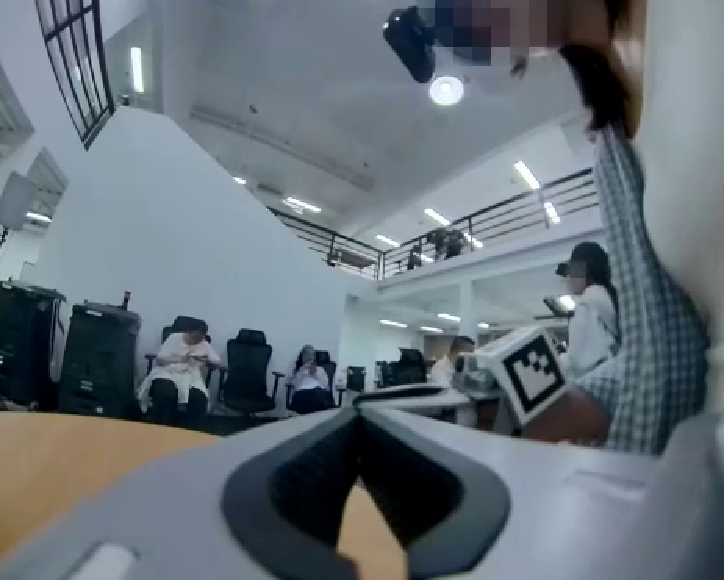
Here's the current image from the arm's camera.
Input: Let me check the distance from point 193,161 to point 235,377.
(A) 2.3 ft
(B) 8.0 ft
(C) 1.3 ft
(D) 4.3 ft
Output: B
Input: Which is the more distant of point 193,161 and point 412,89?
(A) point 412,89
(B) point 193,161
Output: A
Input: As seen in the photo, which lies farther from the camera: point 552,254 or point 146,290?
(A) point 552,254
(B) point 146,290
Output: A
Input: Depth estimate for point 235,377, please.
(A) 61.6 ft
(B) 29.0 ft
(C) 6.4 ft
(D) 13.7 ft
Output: C
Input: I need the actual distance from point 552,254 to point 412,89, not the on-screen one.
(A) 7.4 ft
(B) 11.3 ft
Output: B
